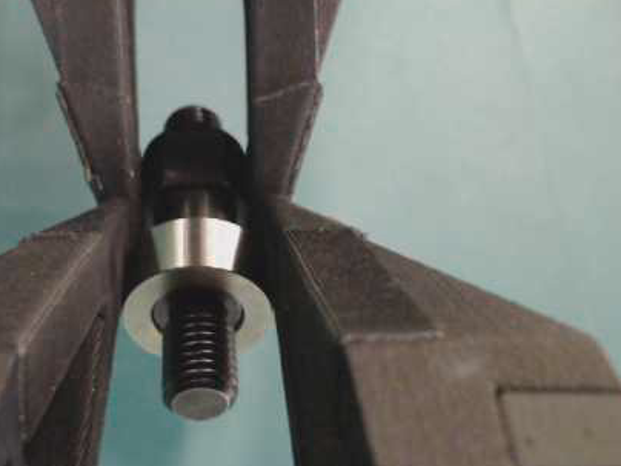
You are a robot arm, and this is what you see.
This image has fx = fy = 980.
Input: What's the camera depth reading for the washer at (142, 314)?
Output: Roughly 15.7 cm.
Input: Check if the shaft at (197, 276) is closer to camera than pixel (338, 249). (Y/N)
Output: N.
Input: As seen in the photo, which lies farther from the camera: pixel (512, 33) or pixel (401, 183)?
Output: Pixel (512, 33).
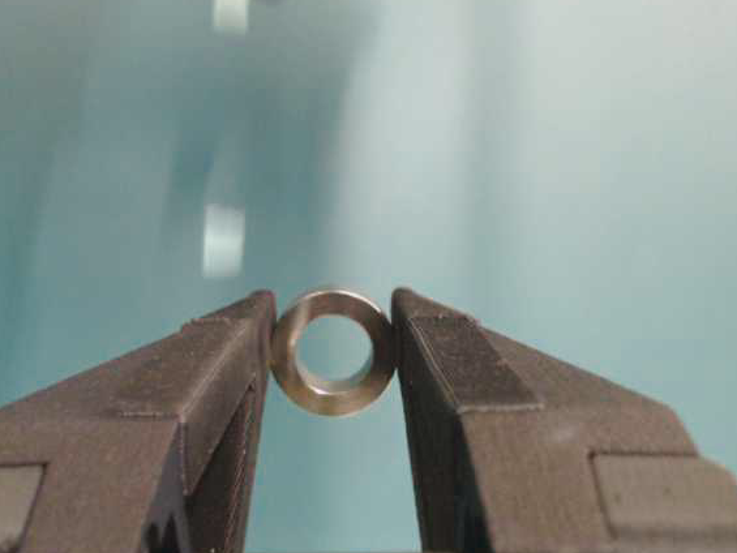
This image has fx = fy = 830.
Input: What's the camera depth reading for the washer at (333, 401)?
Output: Roughly 15.9 cm.
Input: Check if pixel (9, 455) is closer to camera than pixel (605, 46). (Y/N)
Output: Y.
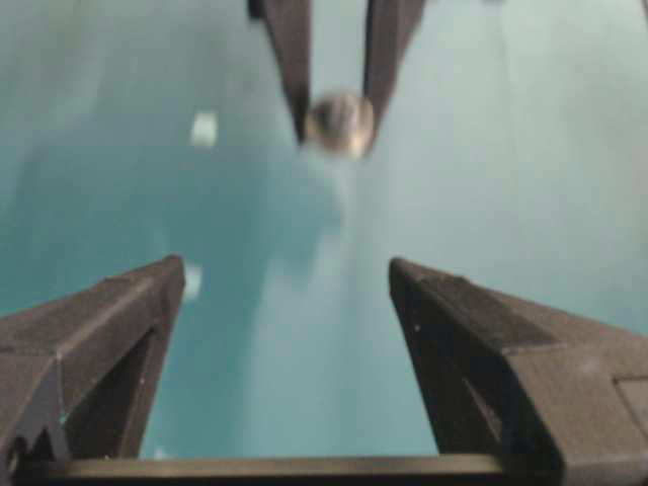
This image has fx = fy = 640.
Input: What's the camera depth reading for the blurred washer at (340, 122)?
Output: Roughly 25.1 cm.
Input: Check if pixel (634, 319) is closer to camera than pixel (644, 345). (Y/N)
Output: N.
